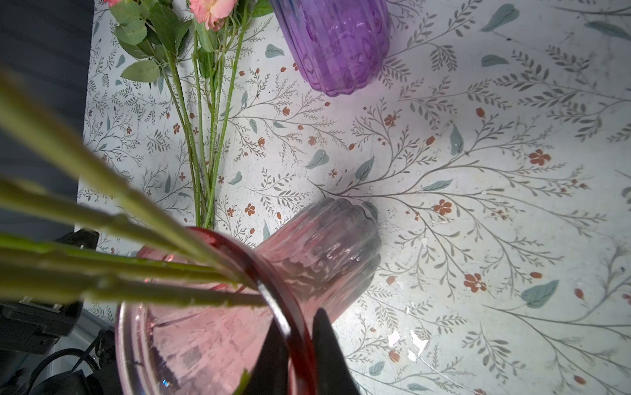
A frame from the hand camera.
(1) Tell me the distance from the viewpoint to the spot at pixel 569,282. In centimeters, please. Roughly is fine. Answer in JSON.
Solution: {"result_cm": 22}
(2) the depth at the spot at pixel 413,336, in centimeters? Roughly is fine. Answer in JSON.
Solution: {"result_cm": 26}
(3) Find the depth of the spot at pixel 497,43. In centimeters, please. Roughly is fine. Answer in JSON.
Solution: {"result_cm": 23}
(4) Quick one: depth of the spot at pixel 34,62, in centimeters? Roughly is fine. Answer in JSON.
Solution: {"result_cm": 42}
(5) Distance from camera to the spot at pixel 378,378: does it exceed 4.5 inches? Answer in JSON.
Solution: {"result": true}
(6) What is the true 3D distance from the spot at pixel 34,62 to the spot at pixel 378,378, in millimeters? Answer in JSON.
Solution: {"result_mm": 801}
